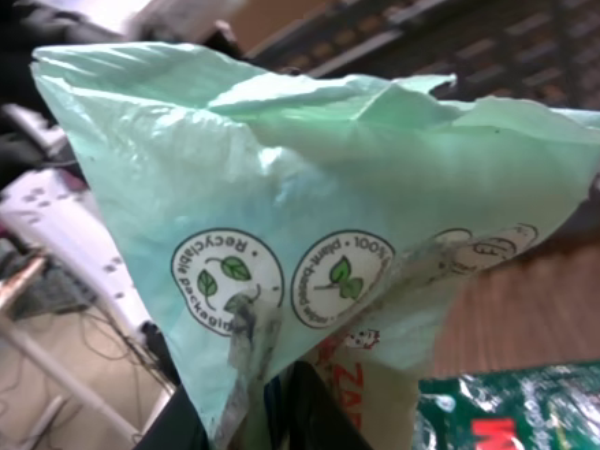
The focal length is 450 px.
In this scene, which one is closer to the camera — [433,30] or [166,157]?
[166,157]

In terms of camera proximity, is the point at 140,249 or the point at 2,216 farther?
the point at 2,216

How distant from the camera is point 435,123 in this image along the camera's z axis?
74 mm

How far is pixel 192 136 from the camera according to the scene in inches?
2.45

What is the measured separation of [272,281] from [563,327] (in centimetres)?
41.3

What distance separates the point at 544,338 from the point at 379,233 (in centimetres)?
39.7

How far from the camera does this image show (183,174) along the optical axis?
0.06 metres

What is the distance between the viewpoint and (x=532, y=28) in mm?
342

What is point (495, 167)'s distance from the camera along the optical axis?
74 mm

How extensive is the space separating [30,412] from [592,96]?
9.050 feet

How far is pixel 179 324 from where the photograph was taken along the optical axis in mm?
68

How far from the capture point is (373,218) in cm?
7.0

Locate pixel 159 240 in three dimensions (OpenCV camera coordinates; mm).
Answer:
(-21, 2, 65)

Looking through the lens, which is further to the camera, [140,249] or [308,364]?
[308,364]

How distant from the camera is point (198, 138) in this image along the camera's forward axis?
0.06 metres

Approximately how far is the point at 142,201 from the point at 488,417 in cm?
37.3

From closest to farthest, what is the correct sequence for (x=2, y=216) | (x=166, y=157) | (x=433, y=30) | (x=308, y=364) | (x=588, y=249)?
(x=166, y=157), (x=308, y=364), (x=433, y=30), (x=2, y=216), (x=588, y=249)

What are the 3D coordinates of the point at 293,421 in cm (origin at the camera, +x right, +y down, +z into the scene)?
(-0.1, 3.6, 8.2)

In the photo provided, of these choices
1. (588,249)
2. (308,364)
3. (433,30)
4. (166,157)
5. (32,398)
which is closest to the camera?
(166,157)

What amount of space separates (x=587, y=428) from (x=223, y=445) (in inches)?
13.63

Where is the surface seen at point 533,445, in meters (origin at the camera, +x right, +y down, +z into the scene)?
(0.163, 0.155, 0.329)

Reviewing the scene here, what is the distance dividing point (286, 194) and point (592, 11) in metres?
0.38

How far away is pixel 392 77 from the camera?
1.227 feet
